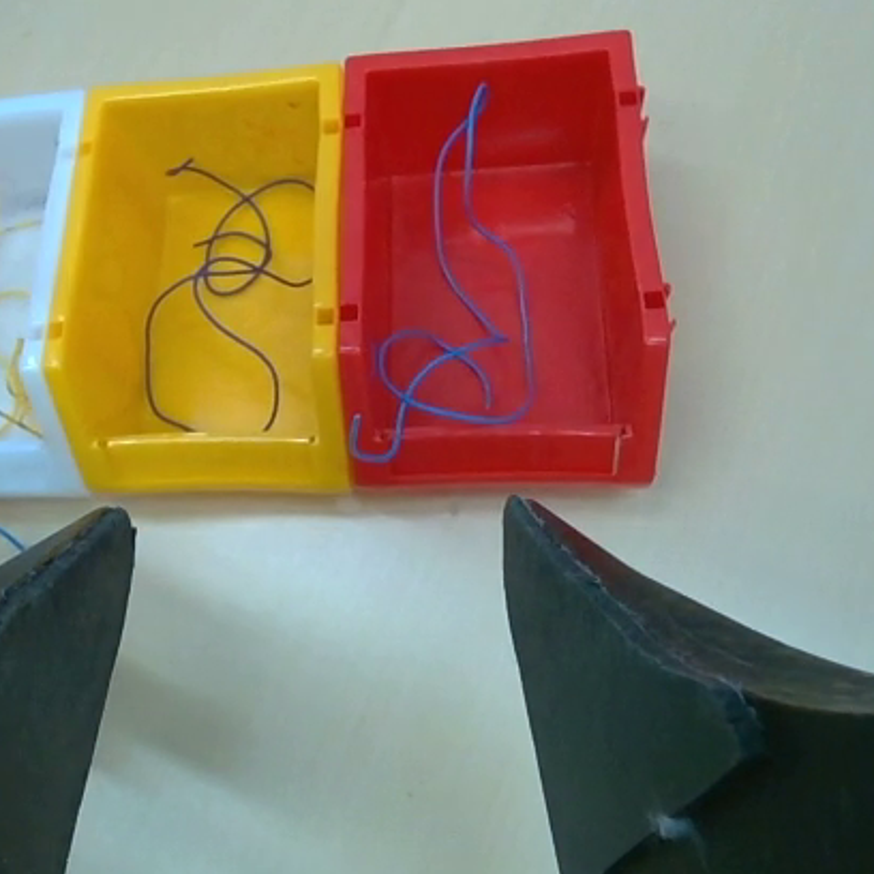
lateral move to align with the red bin at (x=633, y=215) = 11 centimetres to the right
the yellow bin at (x=217, y=463) left/right of gripper = Left
camera-to-yellow bin at (x=217, y=463) distance = 36 centimetres
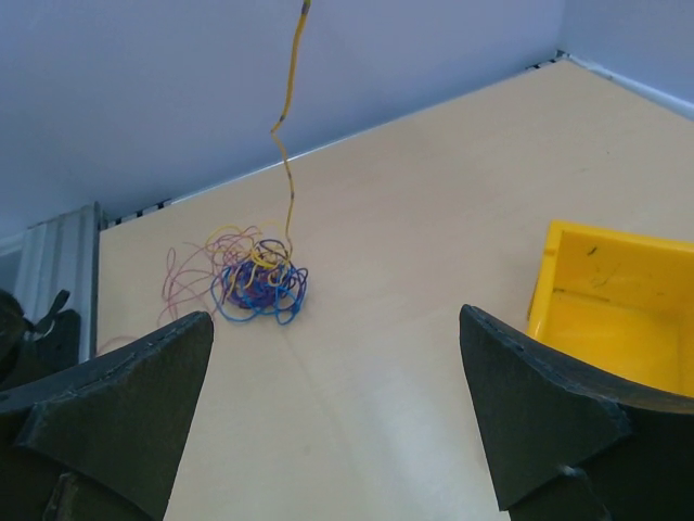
lateral move to align with the yellow bin at (x=618, y=315) = 22 centimetres to the right
camera-to-yellow bin at (x=618, y=315) distance = 34 centimetres
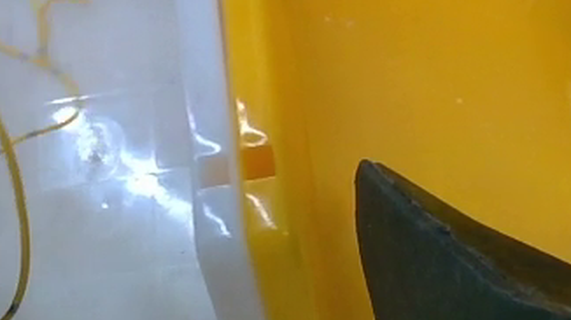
lateral move to align with the white bin at (x=121, y=245) = 2 centimetres to the left
camera-to-yellow bin at (x=454, y=70) distance = 22 centimetres
